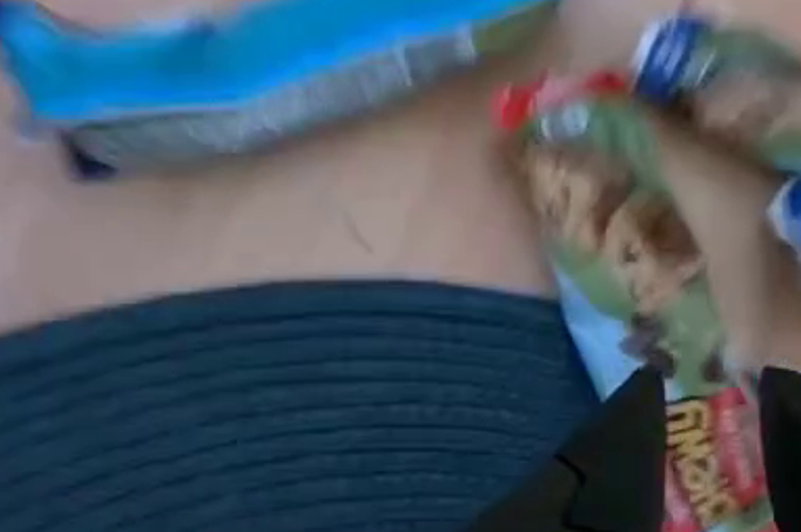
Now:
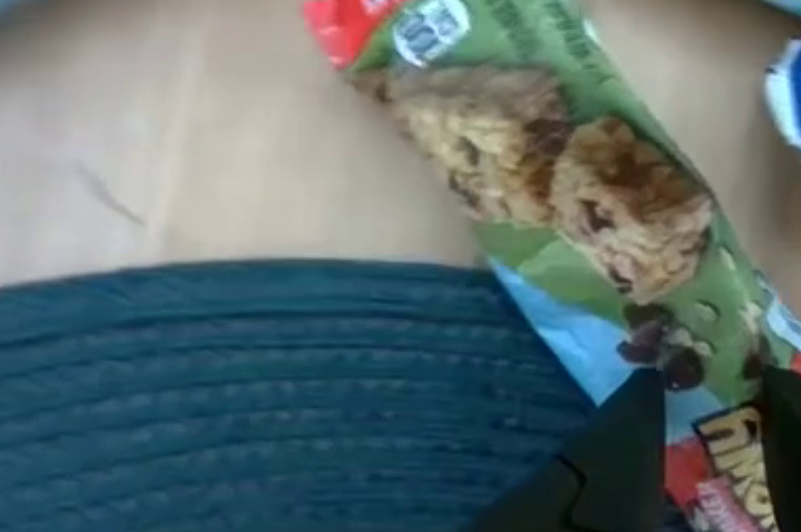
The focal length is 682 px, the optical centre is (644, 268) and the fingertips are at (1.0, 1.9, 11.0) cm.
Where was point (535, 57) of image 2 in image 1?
[620, 156]
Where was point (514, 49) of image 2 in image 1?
[609, 149]
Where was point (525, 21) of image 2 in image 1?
[619, 135]
